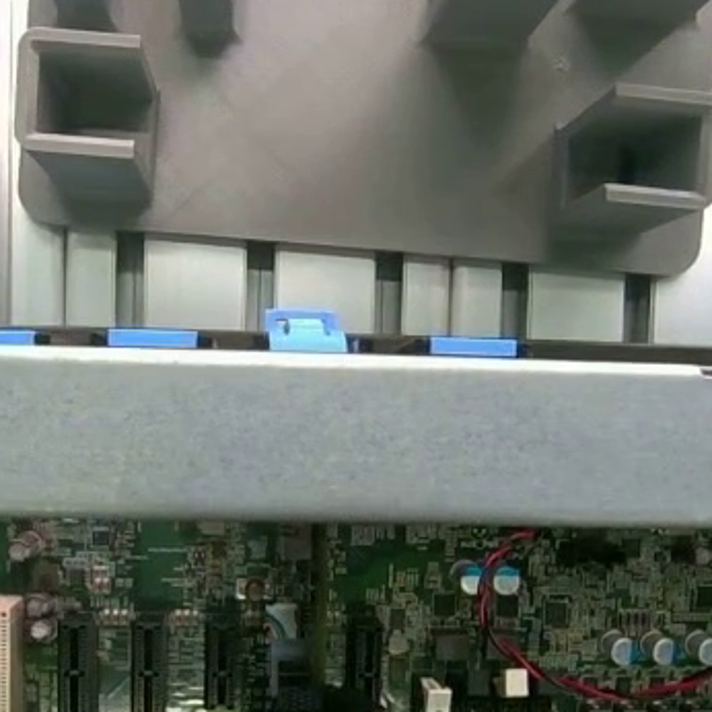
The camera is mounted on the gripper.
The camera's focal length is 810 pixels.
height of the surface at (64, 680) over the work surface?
Its height is 2.2 centimeters.
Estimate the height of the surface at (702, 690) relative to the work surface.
It's 2.1 centimeters up.
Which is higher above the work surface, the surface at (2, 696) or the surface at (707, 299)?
The surface at (2, 696) is higher.
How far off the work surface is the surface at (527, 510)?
Its height is 17.1 centimeters.
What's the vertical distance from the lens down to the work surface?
It's 25.2 centimeters up.
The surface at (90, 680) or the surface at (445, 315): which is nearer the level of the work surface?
It's the surface at (445, 315).
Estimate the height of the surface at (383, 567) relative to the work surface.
It's 2.0 centimeters up.
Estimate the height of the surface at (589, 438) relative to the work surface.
It's 17.1 centimeters up.
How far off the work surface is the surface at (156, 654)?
It's 2.1 centimeters up.
